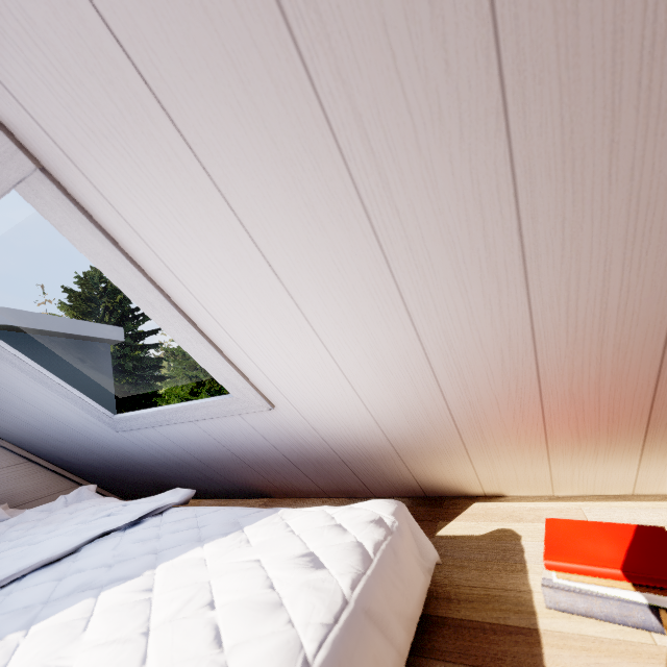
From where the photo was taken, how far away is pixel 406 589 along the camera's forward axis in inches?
27.0

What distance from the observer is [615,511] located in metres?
1.07

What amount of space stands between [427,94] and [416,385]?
0.67m

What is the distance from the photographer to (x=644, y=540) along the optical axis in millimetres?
739

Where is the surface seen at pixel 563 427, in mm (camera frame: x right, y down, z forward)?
(654, 269, 950)

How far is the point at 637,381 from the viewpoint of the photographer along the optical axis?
78cm

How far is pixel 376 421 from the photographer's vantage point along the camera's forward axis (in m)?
1.08

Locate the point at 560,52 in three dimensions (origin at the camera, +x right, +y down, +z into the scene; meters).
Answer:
(0.28, -0.35, 0.42)

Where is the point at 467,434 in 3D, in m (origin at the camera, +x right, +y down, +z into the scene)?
(0.42, 0.32, 1.05)

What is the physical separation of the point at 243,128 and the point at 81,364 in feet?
7.82

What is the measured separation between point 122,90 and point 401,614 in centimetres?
104

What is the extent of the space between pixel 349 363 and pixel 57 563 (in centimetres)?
89

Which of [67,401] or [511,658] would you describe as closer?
[511,658]

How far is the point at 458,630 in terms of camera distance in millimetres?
723

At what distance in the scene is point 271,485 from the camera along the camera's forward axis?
1643mm

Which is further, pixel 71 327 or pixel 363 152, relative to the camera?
pixel 71 327

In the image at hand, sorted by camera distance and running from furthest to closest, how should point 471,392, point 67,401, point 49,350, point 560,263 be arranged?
1. point 49,350
2. point 67,401
3. point 471,392
4. point 560,263

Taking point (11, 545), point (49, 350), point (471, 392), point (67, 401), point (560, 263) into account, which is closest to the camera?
point (560, 263)

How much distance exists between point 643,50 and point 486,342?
52 cm

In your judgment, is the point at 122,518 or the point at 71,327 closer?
the point at 122,518

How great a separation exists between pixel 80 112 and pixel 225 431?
1.07 m

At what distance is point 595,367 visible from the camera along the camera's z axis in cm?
77

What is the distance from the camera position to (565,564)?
0.71 metres
